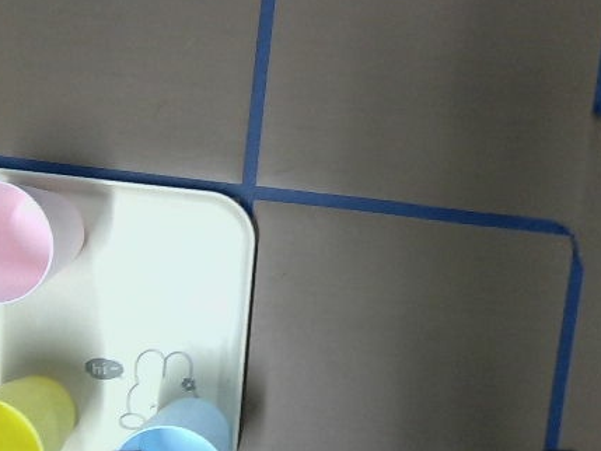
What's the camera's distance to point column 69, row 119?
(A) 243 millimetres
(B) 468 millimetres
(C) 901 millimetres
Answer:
B
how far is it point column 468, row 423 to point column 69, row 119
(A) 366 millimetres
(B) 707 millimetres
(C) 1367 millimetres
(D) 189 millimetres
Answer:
A
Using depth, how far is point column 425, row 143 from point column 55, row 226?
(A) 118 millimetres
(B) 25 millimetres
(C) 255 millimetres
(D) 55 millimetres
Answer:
C
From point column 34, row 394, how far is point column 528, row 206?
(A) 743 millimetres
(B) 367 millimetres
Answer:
B
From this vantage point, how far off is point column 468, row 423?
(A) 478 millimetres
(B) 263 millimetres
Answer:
A
